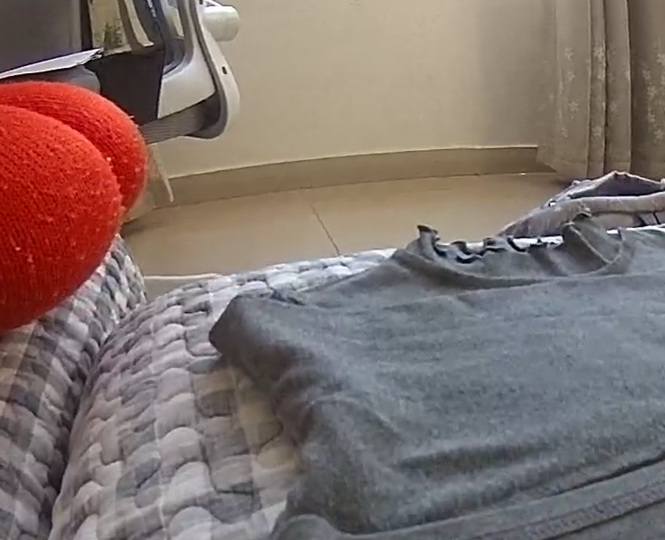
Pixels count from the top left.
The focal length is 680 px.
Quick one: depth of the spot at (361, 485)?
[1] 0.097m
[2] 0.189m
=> 2
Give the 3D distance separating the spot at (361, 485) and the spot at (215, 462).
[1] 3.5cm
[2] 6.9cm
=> 2
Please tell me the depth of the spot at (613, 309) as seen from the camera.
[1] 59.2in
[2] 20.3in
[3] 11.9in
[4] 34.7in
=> 3
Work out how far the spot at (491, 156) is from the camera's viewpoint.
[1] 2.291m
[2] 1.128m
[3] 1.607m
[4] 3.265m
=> 1
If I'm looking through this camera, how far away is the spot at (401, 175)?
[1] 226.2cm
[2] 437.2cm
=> 1
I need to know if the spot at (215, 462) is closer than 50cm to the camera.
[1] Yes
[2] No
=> 1
